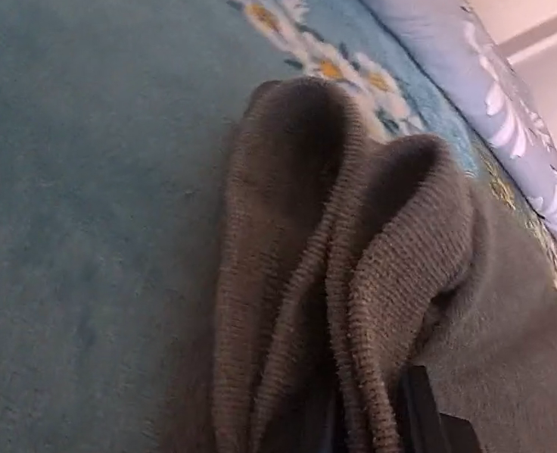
Can you tell how far point (507, 145) is from the camera in centimetres? Leave out the unit. Answer: 59.1
Need depth of point (516, 109) from the camera. Give it in centimetres. Leave out the unit. Answer: 62.1
Checking: how far is point (79, 346) from my camera right now in centimetres? Leave out the unit. Answer: 11.1
Depth reading at point (278, 401) in centimetres? Leave out the unit. Answer: 10.8
Can you tell how far point (12, 112) is from the camera in centimetres? Leave out the unit. Answer: 12.1
Estimate how far from the lens point (381, 307) is. Give it in centimetres. Leave out the unit. Answer: 11.1
the depth at point (184, 204) in centimetres? Leave out the unit. Answer: 16.1
Distance from point (516, 109) to point (12, 112) in centimetres? Leave out the unit. Answer: 67.9
